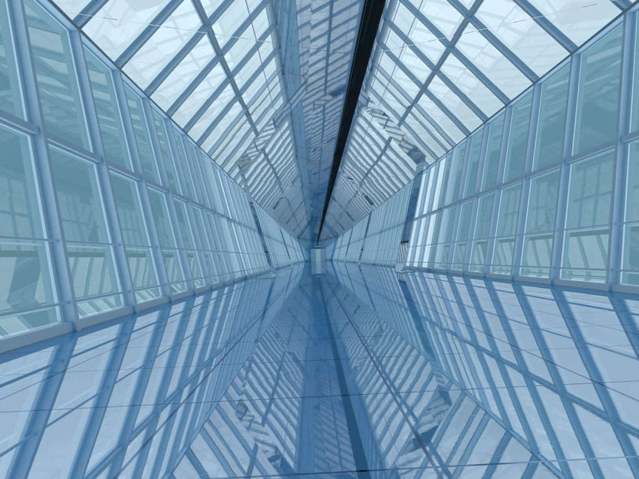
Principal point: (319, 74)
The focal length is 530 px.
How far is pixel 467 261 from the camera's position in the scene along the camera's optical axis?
606 inches

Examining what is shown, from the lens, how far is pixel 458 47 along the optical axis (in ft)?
29.1

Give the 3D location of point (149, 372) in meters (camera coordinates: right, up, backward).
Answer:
(-1.07, -1.86, -3.31)

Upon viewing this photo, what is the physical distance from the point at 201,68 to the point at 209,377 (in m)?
7.30

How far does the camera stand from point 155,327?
5.62m

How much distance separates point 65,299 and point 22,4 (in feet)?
12.2

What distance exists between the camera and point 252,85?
10515 millimetres

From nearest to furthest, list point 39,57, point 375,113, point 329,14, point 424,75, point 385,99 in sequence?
point 329,14 < point 424,75 < point 385,99 < point 375,113 < point 39,57

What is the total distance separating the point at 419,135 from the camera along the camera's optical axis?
16.0 metres

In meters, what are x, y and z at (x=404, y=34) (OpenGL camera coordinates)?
(1.24, 0.59, -7.69)

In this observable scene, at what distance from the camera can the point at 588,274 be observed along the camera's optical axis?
28.8 metres

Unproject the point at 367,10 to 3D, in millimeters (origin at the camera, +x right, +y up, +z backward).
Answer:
(636, 843, -6951)

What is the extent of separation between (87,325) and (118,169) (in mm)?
3244

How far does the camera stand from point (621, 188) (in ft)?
26.9

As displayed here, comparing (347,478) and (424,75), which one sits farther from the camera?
(424,75)

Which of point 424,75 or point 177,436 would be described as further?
point 424,75

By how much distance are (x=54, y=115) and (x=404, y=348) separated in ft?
111

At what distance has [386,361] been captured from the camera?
3322 millimetres

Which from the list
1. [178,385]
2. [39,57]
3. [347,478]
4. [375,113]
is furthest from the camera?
[39,57]

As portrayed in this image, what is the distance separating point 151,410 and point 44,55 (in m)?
38.8

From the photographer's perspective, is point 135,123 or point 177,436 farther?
point 135,123

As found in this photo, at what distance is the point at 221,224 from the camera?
101 feet

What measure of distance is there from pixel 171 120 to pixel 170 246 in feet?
37.7
